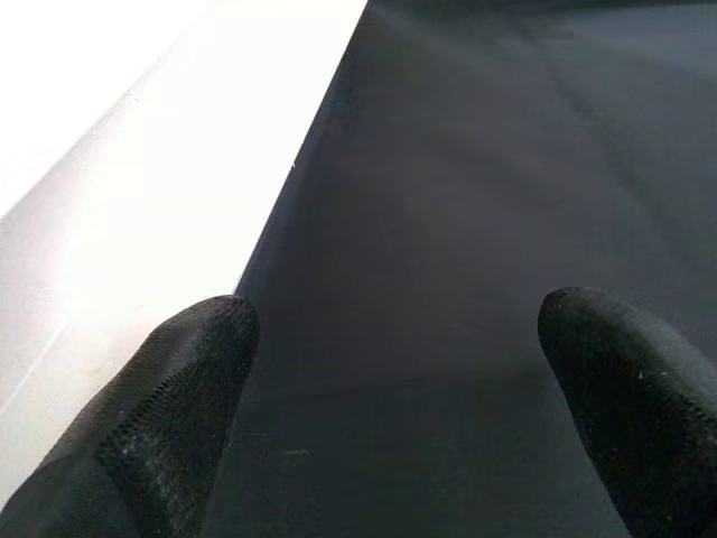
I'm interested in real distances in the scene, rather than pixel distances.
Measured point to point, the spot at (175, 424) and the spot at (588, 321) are 0.071 m apart.
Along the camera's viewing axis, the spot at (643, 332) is 0.072 m out.
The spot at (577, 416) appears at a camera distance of 0.083 m.
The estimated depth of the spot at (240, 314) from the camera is 0.089 m.
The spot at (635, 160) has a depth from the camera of 0.182 m.
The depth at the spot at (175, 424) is 0.064 m.
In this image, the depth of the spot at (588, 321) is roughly 0.083 m.
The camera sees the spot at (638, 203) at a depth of 0.166 m.
